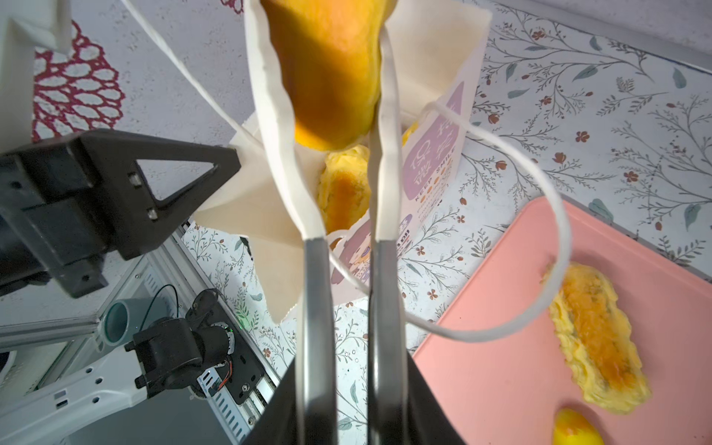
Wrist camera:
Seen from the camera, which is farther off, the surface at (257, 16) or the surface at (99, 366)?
the surface at (99, 366)

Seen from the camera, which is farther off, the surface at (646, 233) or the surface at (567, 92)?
the surface at (567, 92)

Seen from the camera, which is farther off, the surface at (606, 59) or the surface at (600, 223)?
the surface at (606, 59)

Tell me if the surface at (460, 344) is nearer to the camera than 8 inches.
no

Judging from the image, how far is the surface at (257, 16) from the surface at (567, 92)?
roughly 18.4 inches

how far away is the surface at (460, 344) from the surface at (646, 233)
roughly 10.4 inches

